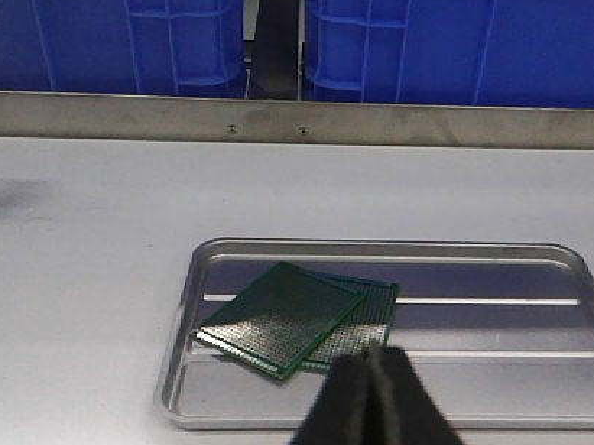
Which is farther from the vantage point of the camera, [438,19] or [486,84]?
[486,84]

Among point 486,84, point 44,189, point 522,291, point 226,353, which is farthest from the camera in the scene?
point 486,84

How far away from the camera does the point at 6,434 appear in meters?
0.328

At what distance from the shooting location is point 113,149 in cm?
56.3

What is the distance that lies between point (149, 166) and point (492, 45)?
277 millimetres

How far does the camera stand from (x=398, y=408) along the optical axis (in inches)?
3.62

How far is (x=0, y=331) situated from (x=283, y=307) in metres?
0.146

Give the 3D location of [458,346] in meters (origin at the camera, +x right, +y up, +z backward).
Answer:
(0.085, -0.065, -0.371)

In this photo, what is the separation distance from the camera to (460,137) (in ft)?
1.901

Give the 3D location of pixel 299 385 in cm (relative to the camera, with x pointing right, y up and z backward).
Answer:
(0.2, -7.9, -34.8)

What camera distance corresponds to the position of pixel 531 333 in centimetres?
38.0

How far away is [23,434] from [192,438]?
0.074 metres

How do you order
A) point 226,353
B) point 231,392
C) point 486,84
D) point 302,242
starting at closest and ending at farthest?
point 231,392, point 226,353, point 302,242, point 486,84

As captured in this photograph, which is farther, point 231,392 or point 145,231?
point 145,231

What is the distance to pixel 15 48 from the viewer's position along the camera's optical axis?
0.553 metres

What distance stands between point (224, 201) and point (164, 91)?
126 millimetres

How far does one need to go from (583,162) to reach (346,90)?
200 mm

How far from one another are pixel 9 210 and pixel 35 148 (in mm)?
90

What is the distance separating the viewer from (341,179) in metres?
0.529

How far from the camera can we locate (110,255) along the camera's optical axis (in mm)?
444

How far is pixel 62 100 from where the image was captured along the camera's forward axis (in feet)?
1.857

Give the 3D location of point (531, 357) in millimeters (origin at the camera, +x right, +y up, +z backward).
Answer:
(122, -70, -364)

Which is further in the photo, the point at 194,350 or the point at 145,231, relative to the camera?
the point at 145,231
